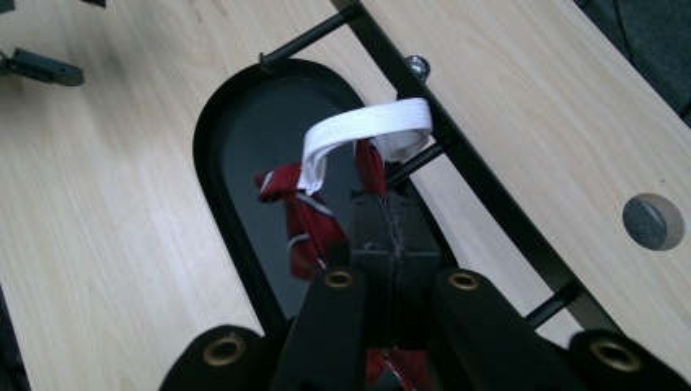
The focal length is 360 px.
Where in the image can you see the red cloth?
(297, 220)

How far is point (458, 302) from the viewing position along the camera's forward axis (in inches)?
2.54

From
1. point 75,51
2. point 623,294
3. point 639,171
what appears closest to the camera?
point 623,294

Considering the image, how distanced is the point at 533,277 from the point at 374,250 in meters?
0.265

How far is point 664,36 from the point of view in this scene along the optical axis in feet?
3.840

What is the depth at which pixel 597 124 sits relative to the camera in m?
0.320

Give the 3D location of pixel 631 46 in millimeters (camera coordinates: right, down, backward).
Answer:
(958, -498, -1176)

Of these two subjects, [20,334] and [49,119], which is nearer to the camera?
[20,334]

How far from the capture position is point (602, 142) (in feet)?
1.034

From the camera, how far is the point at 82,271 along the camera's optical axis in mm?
313

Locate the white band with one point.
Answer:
(367, 129)

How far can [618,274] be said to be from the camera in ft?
0.940

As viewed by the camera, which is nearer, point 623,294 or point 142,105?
point 623,294

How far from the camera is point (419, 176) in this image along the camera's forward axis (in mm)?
316

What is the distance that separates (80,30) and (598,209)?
54.4cm

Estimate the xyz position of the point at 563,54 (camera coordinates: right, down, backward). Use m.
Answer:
(0.211, -0.136, -0.340)

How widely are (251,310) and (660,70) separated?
1.479 meters

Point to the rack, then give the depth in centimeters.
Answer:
(476, 178), 12.7 centimeters

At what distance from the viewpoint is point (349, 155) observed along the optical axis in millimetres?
320

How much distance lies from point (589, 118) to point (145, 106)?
1.389 ft
